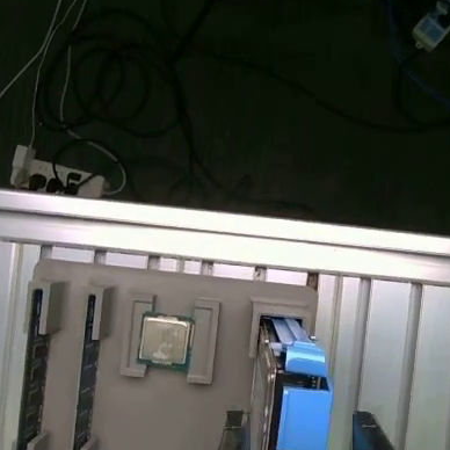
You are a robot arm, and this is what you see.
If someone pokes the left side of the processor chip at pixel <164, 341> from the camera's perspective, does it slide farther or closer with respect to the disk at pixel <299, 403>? closer
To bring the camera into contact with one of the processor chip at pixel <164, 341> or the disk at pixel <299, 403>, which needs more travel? the processor chip
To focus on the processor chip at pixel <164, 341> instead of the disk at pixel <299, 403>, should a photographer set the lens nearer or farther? farther
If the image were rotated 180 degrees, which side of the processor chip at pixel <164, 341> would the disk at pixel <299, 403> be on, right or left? left
